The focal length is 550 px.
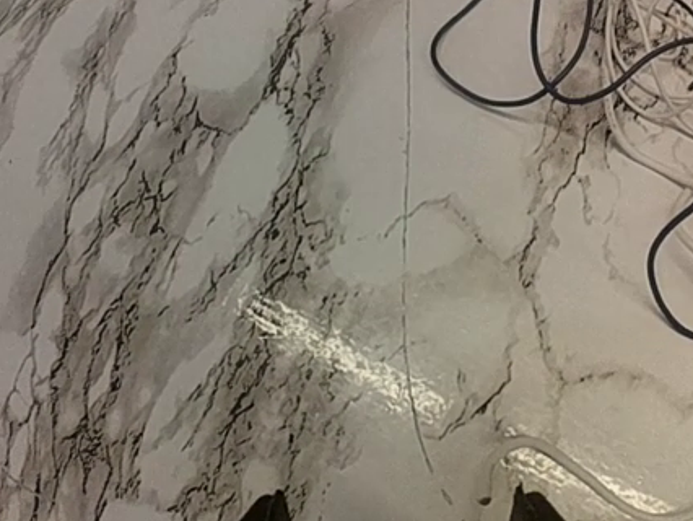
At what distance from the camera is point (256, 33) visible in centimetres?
19.9

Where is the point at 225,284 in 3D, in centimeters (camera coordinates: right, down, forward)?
(-3.8, 0.7, 16.9)

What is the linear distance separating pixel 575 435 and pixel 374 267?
0.243ft

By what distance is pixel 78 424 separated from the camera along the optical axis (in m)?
0.166

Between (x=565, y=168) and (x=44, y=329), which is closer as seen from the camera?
(x=565, y=168)

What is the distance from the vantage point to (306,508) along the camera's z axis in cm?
14.3

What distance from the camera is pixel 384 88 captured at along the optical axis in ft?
0.585

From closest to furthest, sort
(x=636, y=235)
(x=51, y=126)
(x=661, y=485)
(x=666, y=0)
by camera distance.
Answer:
1. (x=661, y=485)
2. (x=636, y=235)
3. (x=666, y=0)
4. (x=51, y=126)

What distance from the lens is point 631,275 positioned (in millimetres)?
142

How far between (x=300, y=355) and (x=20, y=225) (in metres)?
0.133

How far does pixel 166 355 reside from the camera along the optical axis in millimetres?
166

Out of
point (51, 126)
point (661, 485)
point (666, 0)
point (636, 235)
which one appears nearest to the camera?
point (661, 485)

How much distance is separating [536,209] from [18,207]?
198 millimetres

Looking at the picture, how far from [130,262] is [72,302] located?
28 millimetres

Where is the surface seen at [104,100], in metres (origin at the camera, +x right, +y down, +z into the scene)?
(-0.101, -0.065, 0.207)

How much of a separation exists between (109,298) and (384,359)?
0.097 metres

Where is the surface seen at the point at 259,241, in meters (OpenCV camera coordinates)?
(-0.027, -0.006, 0.171)

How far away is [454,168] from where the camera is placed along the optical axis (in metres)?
0.164

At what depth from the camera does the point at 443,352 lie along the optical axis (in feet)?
0.486

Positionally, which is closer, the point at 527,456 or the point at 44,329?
the point at 527,456

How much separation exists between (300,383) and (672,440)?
10.6 centimetres

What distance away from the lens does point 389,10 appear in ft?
0.619
